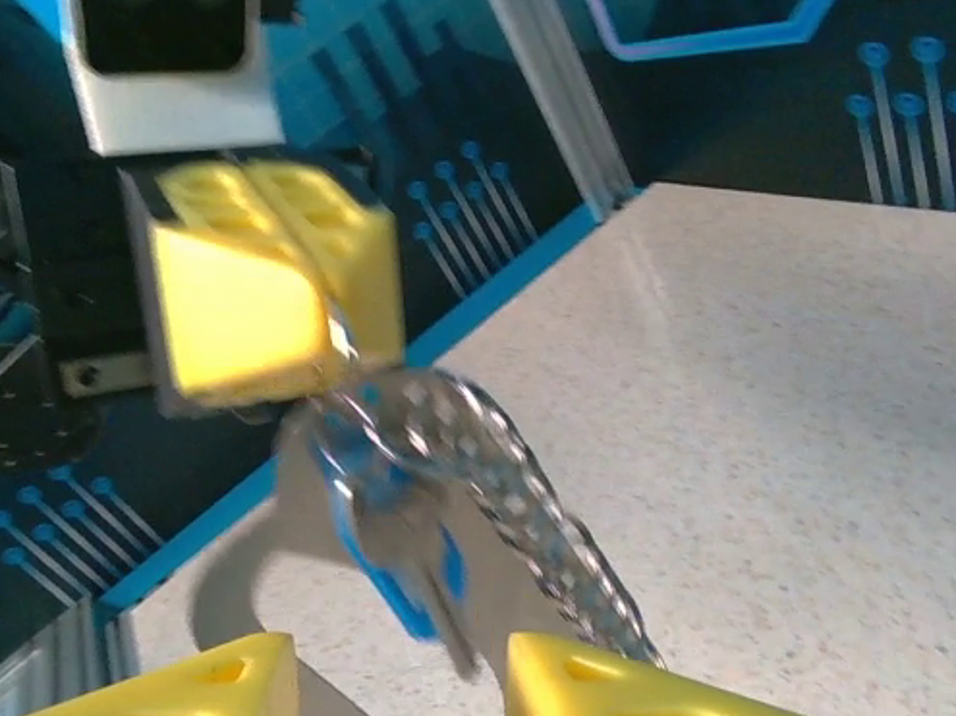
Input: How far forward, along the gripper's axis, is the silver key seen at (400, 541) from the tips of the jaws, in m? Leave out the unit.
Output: 0.049
